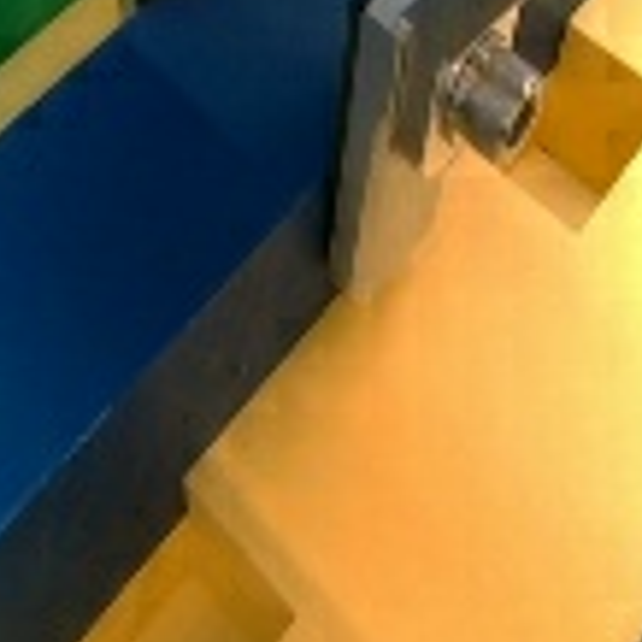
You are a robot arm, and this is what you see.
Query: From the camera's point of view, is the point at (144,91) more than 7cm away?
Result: Yes.
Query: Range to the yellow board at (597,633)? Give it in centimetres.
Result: 12.9cm.
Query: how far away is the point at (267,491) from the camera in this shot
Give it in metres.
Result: 0.134m.
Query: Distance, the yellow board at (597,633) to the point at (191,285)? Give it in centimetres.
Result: 6.6cm.
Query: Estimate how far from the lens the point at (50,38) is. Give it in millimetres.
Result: 174mm.
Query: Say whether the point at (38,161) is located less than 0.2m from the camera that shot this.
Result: Yes.
